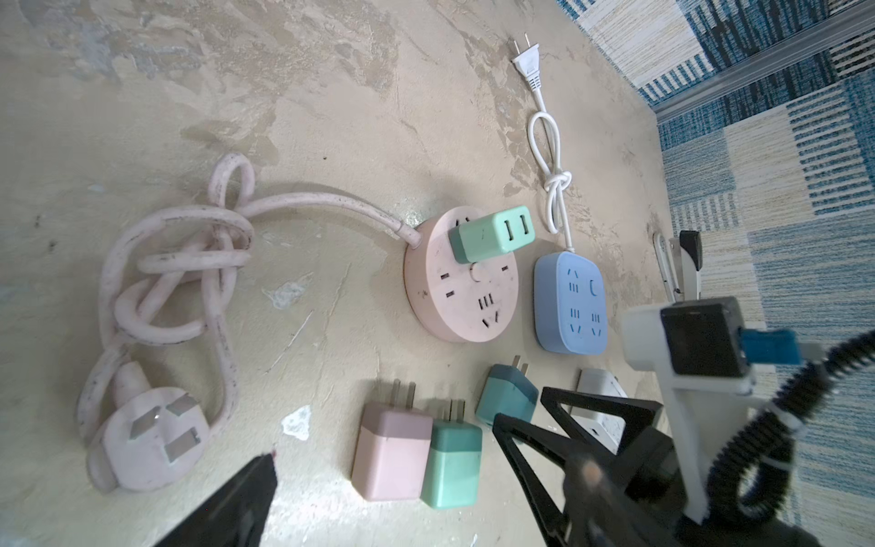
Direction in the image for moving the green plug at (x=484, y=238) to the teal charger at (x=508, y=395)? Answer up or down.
Down.
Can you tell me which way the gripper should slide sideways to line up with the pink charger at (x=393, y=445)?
Left.
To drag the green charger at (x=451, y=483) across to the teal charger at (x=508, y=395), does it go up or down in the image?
Up.
